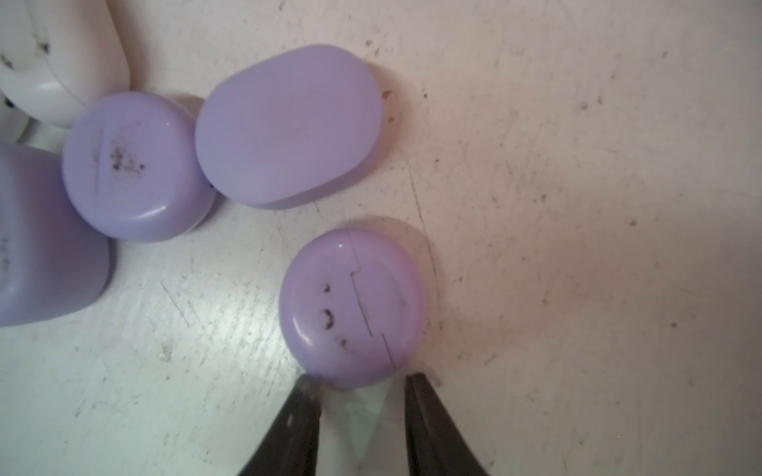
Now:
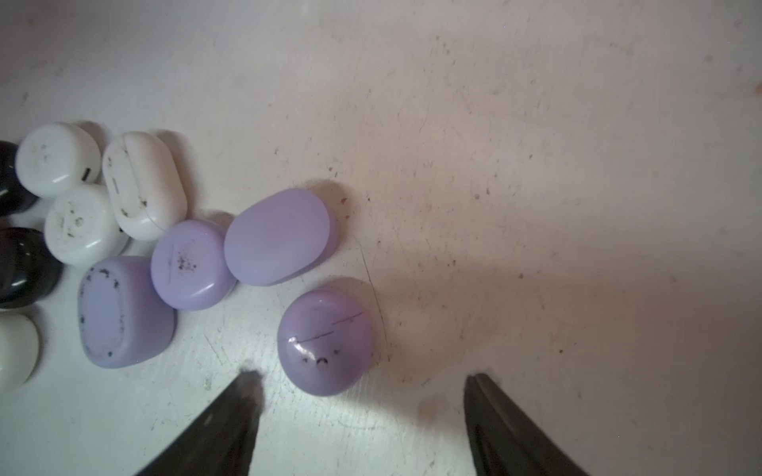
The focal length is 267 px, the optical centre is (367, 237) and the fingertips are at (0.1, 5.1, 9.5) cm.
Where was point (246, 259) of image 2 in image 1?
[232, 158]
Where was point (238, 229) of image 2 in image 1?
[220, 103]
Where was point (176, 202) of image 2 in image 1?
[109, 61]
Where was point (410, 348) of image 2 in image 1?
[472, 314]
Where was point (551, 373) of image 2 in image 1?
[657, 353]
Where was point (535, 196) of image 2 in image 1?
[664, 113]
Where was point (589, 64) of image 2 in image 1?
out of view
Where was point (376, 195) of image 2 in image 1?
[437, 89]
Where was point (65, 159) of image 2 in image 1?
out of view
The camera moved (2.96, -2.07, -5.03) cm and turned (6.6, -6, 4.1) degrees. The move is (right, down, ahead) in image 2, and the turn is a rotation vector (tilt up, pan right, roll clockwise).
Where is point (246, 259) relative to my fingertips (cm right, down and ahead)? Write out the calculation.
Match in image 1: (232, 158)
Lens distortion: small
Corrected for the turn = (232, 158) rotated by (-6.6, 6, -4.1) degrees = (264, 201)
Disparity in y = 201 - 259 = -58 px
Pixels from centre = 201 - 237 = -36 px
Depth = (focal length * move down - pixels from centre * move ahead) / disparity = (267 * (-2.07) - (-36) * (-5.03)) / (-58) = (-552.69 - 181.08) / (-58) = -733.77 / (-58) = 12.7 cm
Right of the camera = (x - centre x) * depth / focal length = (246 - 367) * 12.7 / 267 = -5.8 cm
Down from the camera = (y - centre y) * depth / focal length = (259 - 237) * 12.7 / 267 = 1.0 cm
From the fingertips = (right, down, depth) - fingertips = (-5.8, 1.0, 12.7) - (0.1, 5.1, 9.5) = (-5.9, -4.1, 3.2) cm
Between the fingers? no
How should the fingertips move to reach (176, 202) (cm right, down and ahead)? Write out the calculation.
Match in image 1: (109, 61)
Lens distortion: small
Corrected for the turn = (109, 61) rotated by (-6.6, 6, -4.1) degrees = (162, 130)
Disparity in y = 130 - 202 = -72 px
Pixels from centre = 130 - 237 = -107 px
Depth = (focal length * move down - pixels from centre * move ahead) / disparity = (267 * (-2.07) - (-107) * (-5.03)) / (-72) = (-552.69 - 538.21) / (-72) = -1090.9 / (-72) = 15.2 cm
Right of the camera = (x - centre x) * depth / focal length = (176 - 367) * 15.2 / 267 = -10.9 cm
Down from the camera = (y - centre y) * depth / focal length = (202 - 237) * 15.2 / 267 = -2.0 cm
From the fingertips = (right, down, depth) - fingertips = (-10.9, -2.0, 15.2) - (0.1, 5.1, 9.5) = (-11.0, -7.1, 5.7) cm
Between the fingers? no
